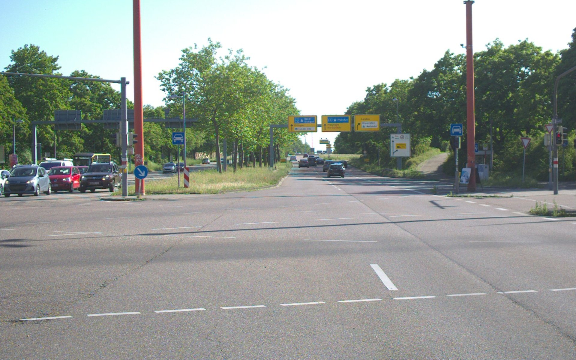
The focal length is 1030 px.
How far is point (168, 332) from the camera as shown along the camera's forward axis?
31.6 ft

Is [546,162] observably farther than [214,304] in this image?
Yes

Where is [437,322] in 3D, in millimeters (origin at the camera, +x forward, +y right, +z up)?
(10280, 1510, -1457)

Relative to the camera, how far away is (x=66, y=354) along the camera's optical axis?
8596 millimetres

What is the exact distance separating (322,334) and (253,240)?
35.7 feet

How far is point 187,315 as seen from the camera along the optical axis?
10.6 metres

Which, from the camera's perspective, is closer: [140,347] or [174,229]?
[140,347]

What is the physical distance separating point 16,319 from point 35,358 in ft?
7.29

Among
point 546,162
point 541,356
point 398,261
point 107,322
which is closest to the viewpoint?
point 541,356

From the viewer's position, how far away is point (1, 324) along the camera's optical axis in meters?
10.1

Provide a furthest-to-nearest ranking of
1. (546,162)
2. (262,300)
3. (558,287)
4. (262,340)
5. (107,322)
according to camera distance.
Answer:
(546,162) → (558,287) → (262,300) → (107,322) → (262,340)

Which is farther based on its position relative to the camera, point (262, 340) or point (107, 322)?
point (107, 322)

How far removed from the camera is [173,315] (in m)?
10.7

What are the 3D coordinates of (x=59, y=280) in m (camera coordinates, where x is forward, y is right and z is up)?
(13.52, -2.98, -1.36)

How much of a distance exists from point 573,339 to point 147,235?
13156 mm

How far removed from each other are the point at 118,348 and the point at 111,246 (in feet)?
33.6

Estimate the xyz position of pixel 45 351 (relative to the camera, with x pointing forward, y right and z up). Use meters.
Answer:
(8.68, -2.03, -1.47)

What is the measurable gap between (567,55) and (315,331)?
215 ft

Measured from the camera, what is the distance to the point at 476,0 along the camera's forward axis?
54.6m

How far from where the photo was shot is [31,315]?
10606mm

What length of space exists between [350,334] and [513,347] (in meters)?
1.51

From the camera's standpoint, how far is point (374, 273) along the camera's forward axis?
14433 mm

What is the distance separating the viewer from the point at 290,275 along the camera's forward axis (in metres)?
14.1
